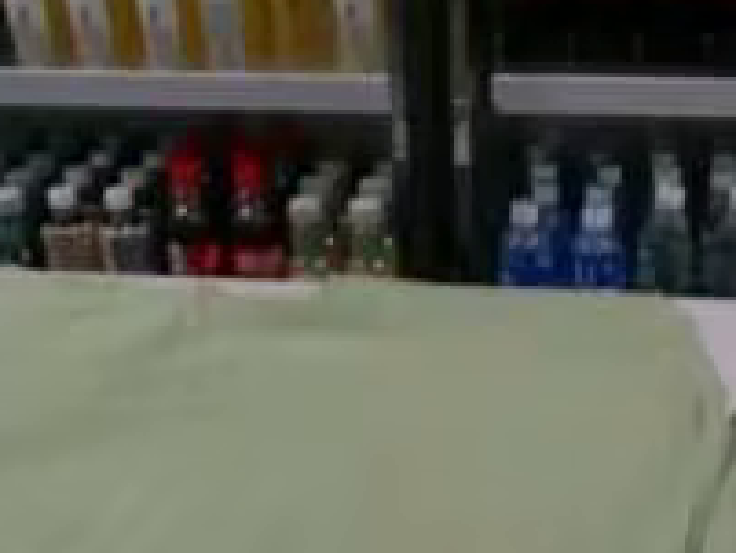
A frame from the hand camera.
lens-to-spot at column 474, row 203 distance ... 133.1cm
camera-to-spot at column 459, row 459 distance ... 48.1cm
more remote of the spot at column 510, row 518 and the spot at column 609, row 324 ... The spot at column 609, row 324
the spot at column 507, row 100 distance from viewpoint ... 131.5cm
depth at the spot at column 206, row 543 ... 44.3cm
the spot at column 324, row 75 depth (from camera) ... 138.0cm
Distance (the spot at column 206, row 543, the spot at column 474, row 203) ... 92.2cm
